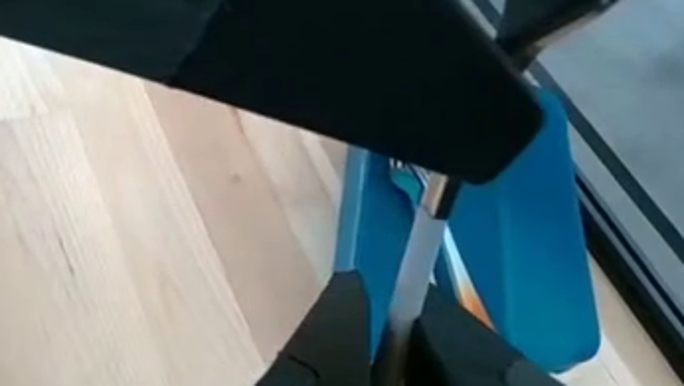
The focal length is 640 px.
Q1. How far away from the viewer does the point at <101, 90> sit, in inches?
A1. Looks like 15.2 in.

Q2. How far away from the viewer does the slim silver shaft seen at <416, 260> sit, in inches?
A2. Looks like 3.5 in.

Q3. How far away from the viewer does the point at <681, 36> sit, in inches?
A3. Looks like 94.8 in.

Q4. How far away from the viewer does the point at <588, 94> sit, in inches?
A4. Looks like 80.1 in.

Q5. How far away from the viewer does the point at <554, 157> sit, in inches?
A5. Looks like 15.6 in.

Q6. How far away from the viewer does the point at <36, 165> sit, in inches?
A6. Looks like 13.5 in.

